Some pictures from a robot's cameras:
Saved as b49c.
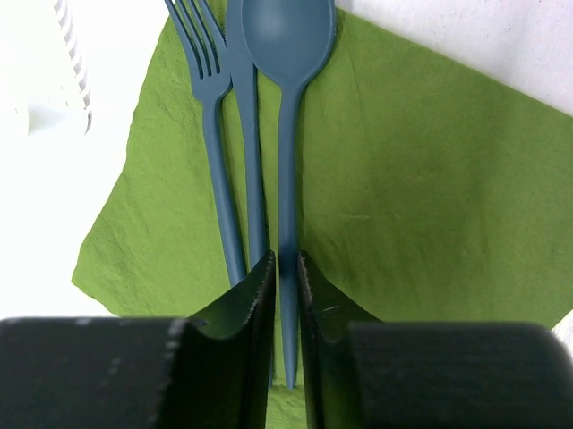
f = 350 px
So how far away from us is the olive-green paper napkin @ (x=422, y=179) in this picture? 130 mm
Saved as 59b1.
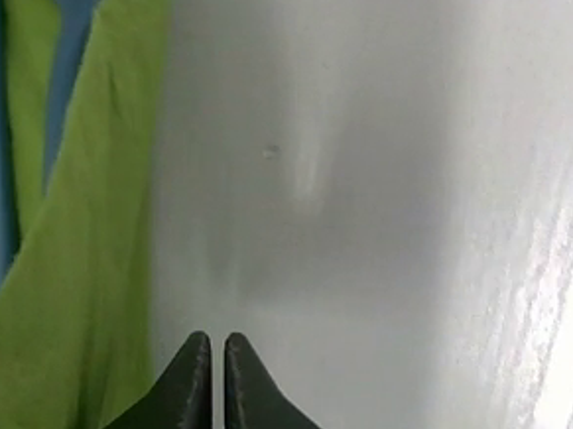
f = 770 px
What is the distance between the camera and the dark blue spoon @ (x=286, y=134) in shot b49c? 145 mm
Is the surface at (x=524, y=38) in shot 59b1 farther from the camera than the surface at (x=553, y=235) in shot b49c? Yep
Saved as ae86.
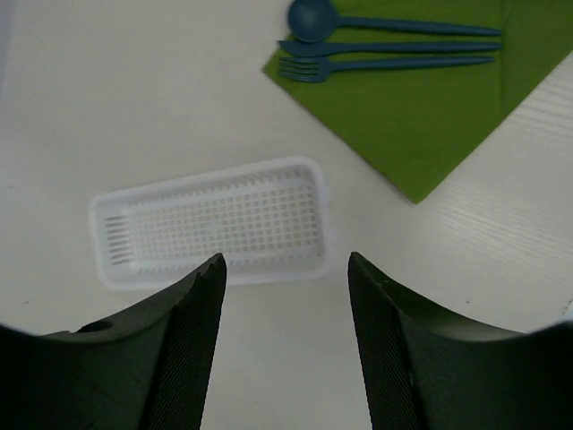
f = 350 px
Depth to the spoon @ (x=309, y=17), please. 312 mm
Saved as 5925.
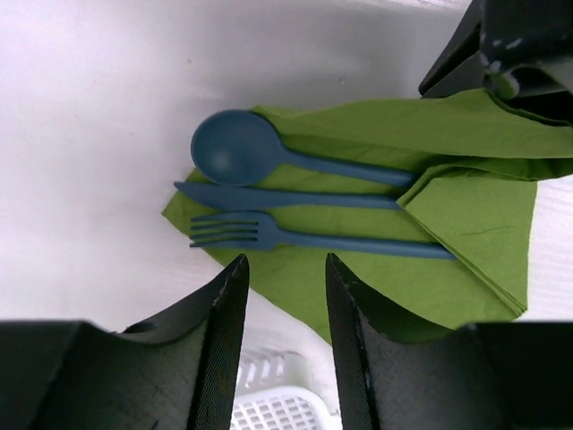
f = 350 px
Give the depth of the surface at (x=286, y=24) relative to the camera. 161 mm
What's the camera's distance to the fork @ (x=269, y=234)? 192 mm
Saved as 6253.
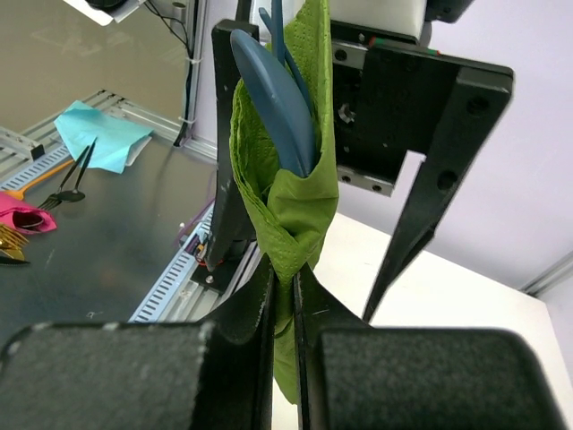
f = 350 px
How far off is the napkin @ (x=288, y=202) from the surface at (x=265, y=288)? 27 mm
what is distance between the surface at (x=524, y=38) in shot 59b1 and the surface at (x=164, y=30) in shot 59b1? 66 mm
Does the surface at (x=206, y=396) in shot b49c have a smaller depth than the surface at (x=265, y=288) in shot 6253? Yep
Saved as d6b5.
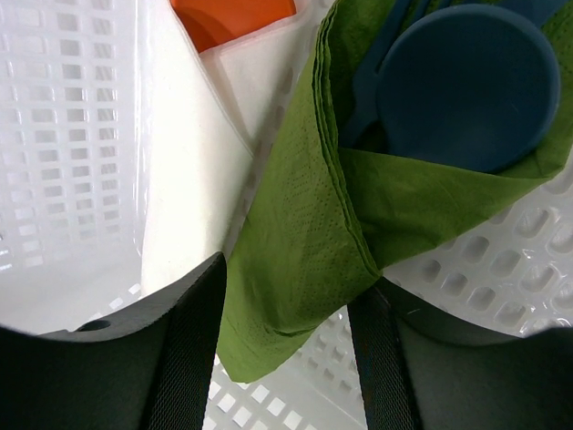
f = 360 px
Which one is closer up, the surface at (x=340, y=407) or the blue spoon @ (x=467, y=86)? The blue spoon @ (x=467, y=86)
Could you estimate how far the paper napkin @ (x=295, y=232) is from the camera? 117 mm
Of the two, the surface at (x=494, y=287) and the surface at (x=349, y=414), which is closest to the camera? The surface at (x=494, y=287)
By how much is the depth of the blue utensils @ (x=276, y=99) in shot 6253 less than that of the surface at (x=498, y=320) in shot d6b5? 38 mm
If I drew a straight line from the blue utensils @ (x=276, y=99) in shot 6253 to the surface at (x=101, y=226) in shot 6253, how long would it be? 689 mm
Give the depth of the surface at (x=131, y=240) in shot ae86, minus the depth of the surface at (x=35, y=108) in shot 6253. -507 mm
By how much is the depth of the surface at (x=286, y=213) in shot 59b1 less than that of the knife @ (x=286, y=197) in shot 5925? 33 mm
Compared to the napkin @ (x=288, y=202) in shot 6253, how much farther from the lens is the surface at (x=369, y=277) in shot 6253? 681 mm
